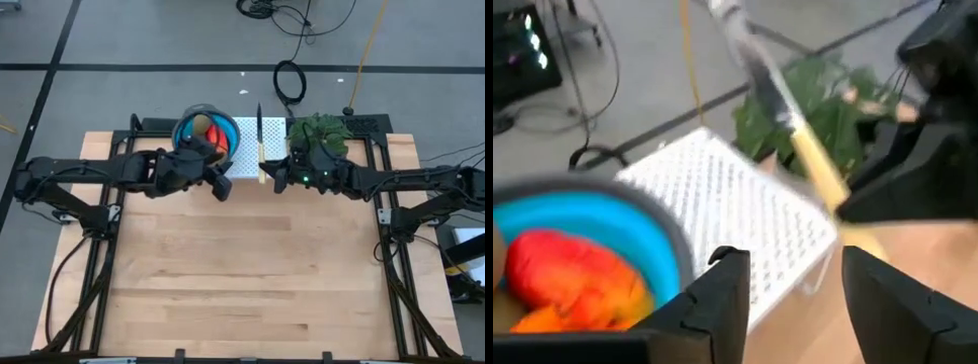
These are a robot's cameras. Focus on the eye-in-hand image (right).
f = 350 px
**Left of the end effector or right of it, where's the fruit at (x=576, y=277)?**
Left

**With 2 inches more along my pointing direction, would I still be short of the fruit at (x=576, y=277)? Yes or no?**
Yes

